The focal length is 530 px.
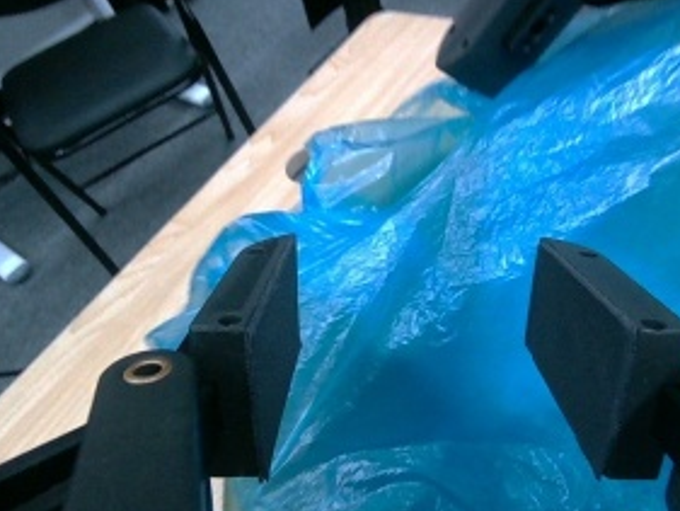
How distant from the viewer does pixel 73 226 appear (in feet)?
3.586

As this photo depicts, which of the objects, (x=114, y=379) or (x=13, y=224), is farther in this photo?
(x=13, y=224)

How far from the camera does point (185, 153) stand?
157.7 cm

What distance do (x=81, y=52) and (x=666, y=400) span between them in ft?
4.237

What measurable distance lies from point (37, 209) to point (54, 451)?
5.781ft

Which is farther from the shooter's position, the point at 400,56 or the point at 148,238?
the point at 148,238

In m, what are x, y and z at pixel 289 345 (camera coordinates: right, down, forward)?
(-0.009, 0.017, 0.099)

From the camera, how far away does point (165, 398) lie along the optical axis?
65 millimetres

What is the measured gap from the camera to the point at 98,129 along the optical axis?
1.001 metres

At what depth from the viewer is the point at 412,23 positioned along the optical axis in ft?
1.940

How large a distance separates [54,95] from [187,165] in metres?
0.511

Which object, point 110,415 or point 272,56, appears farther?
point 272,56

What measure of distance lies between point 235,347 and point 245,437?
0.57 inches

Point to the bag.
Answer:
(603,153)

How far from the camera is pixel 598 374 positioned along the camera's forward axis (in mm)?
74

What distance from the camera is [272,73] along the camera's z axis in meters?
1.746

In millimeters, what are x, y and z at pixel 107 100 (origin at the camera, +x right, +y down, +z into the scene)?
(-429, -287, 998)

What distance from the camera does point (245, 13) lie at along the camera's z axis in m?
2.047
